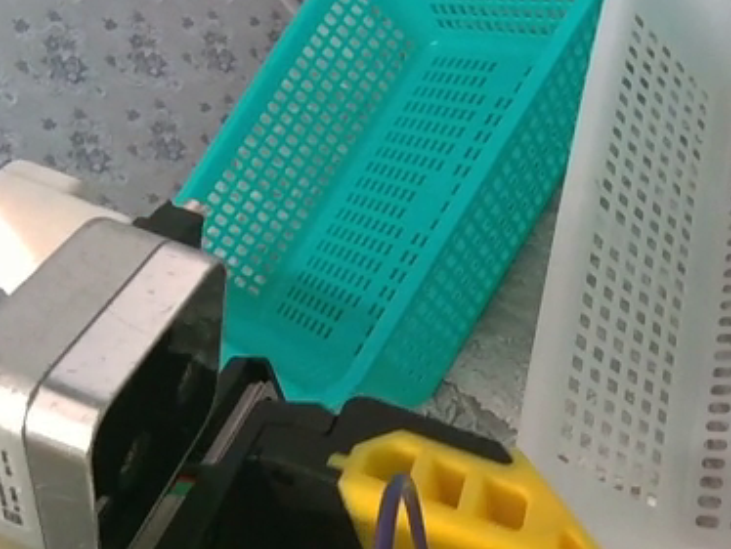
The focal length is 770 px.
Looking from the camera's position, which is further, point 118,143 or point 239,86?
point 239,86

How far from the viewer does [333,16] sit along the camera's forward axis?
61.2 cm

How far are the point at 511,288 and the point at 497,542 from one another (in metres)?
0.36

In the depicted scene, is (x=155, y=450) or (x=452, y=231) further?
(x=452, y=231)

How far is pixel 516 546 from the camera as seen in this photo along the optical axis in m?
0.14

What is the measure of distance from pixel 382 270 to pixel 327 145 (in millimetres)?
129

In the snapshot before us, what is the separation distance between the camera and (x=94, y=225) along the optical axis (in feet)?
0.41

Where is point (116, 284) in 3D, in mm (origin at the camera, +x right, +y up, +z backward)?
(-39, -2, -119)

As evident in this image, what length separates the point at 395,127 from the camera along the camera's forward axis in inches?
25.01

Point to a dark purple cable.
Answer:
[391, 526]

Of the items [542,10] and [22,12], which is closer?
[542,10]

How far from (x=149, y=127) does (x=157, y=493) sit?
0.70 m

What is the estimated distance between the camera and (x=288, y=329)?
59.3 centimetres

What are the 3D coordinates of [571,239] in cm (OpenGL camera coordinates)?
(9.5, 1.6, -35.3)

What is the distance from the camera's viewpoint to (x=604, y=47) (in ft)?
1.31

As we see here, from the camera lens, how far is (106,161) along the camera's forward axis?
30.22 inches

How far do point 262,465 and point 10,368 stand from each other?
0.220 ft

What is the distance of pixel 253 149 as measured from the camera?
1.956ft
